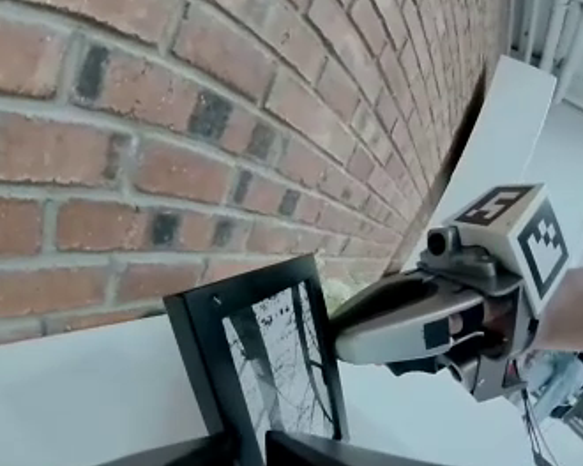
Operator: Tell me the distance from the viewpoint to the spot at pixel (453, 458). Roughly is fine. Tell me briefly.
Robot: Somewhere near 10 inches.
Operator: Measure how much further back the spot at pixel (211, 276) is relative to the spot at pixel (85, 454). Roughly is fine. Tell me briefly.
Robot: It's 9 inches farther away.
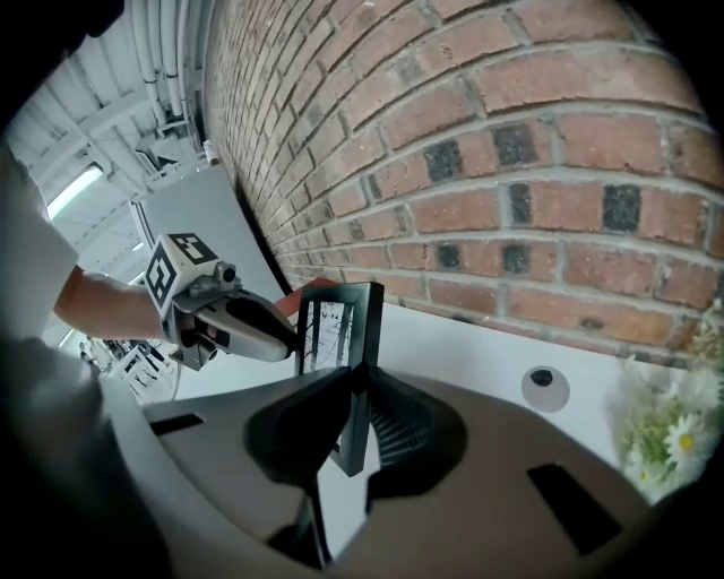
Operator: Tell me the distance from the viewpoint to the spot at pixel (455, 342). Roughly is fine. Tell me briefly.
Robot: Somewhere near 9 inches.
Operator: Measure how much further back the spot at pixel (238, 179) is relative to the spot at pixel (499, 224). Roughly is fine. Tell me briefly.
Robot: It's 26 inches farther away.
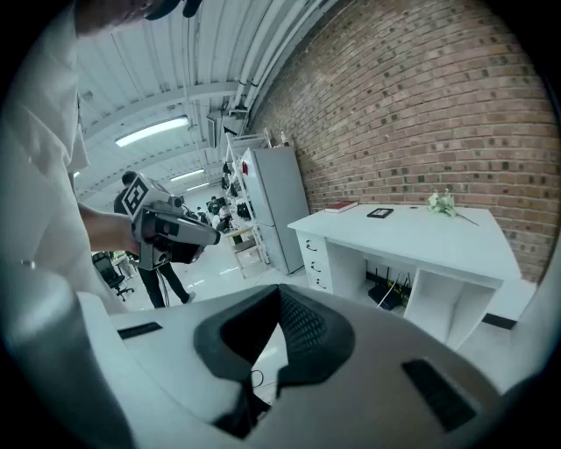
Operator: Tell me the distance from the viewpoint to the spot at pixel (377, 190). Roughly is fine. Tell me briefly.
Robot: Somewhere near 34 inches.
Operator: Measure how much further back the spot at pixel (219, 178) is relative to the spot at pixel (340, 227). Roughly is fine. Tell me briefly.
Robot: It's 139 inches farther away.
